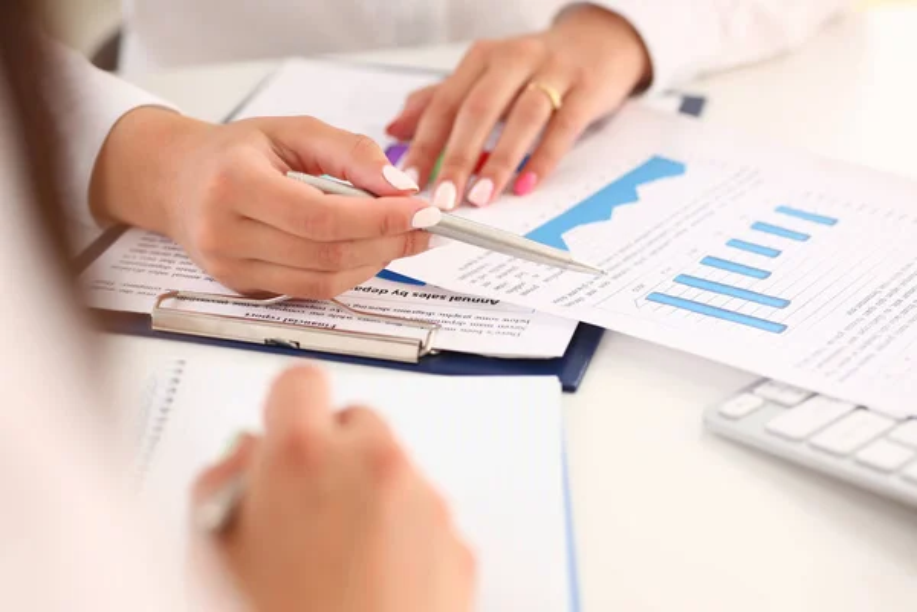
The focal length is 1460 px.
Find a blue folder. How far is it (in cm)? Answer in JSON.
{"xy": [425, 364], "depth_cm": 60.2}
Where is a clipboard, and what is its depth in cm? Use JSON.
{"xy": [343, 340], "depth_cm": 60.6}
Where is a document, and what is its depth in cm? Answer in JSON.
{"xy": [393, 299], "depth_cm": 64.2}
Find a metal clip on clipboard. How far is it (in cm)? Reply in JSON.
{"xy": [291, 331], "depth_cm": 61.4}
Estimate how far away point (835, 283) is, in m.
0.636
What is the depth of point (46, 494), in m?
0.398
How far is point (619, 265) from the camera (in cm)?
65.7
